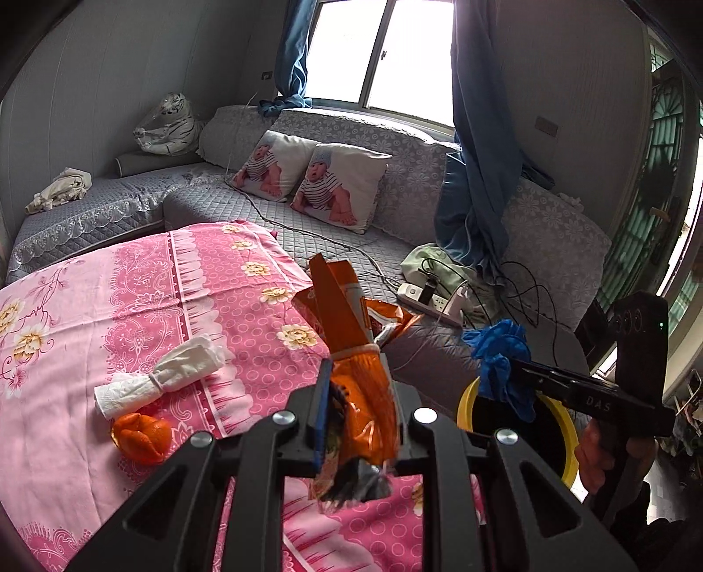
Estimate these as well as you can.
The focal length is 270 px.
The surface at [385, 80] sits 54 inches from the camera.
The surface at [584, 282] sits 32 inches from the camera.
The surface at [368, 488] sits 3 inches from the camera.
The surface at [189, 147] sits 63 inches from the camera.
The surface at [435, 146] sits 41 inches from the camera.
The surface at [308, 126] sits 51 inches from the camera.
